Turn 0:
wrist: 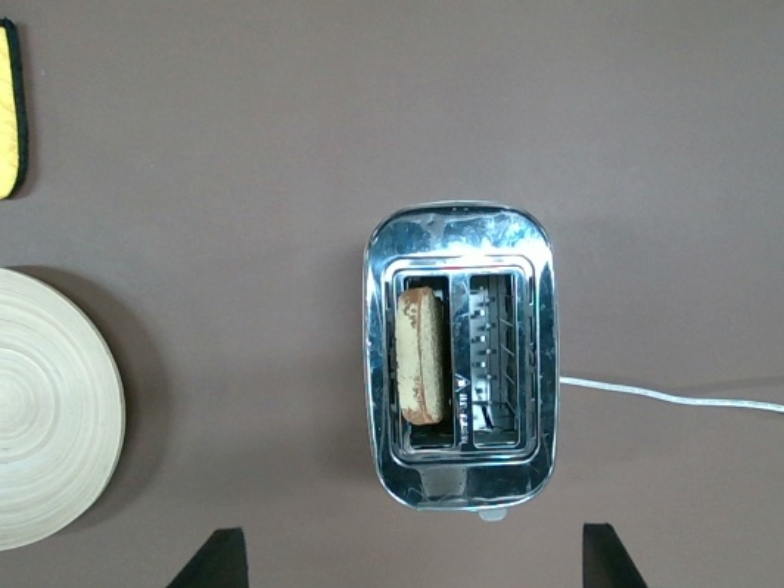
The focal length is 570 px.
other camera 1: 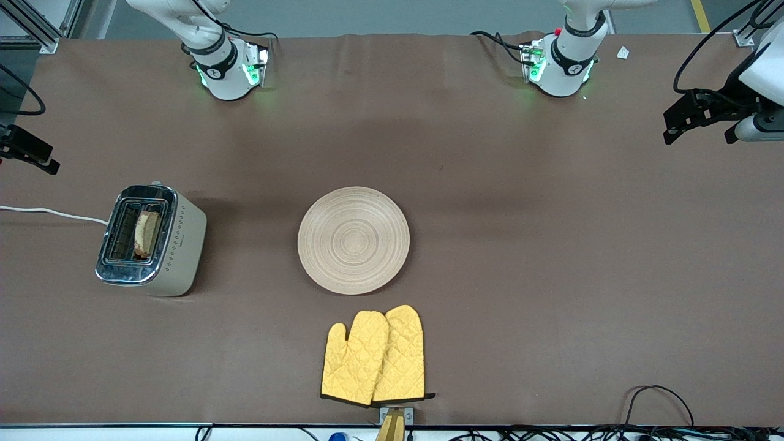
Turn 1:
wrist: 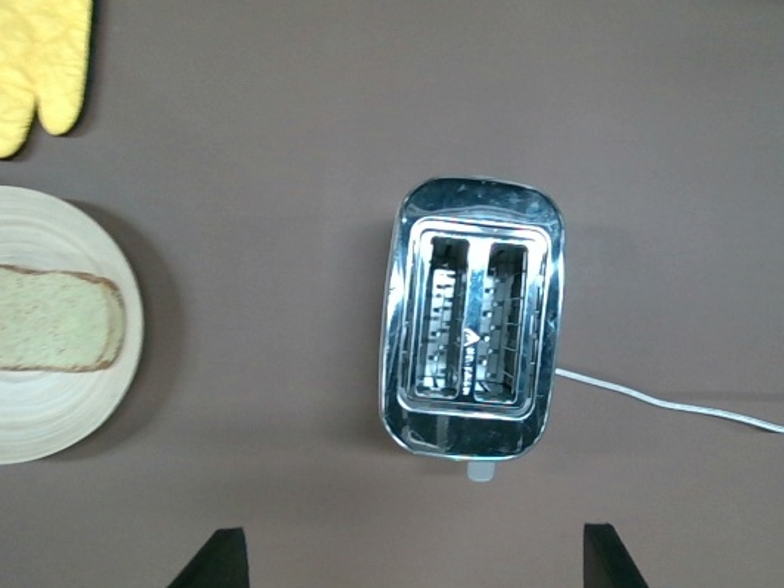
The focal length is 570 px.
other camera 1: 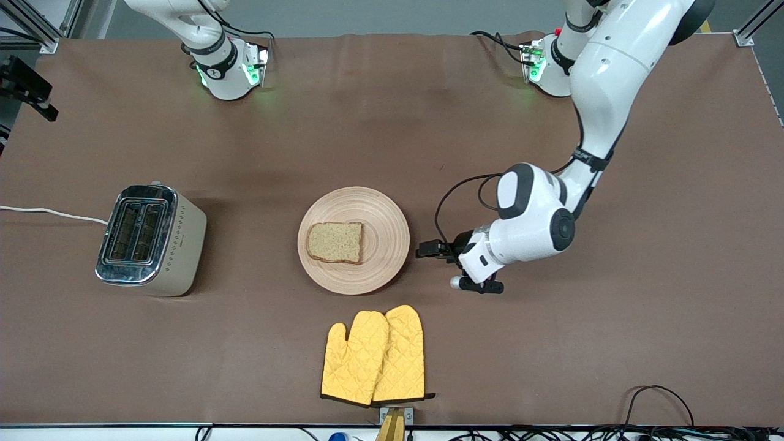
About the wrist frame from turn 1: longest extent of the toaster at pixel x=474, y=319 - 243 millimetres.
